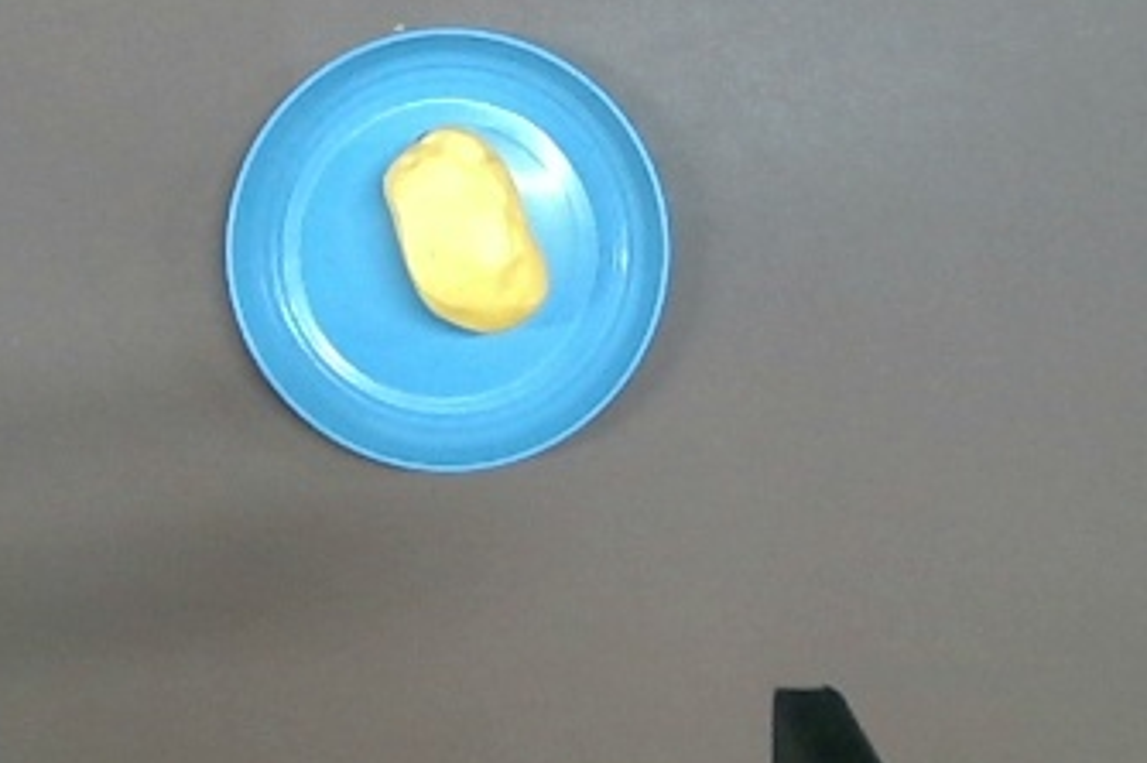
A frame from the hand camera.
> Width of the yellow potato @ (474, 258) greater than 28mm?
yes
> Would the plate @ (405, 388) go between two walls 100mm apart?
no
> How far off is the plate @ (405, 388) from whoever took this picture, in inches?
23.9in
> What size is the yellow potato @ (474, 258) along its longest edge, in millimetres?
89mm
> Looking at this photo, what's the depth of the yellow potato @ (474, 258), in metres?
0.562m
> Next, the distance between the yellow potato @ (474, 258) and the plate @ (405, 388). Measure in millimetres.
81mm
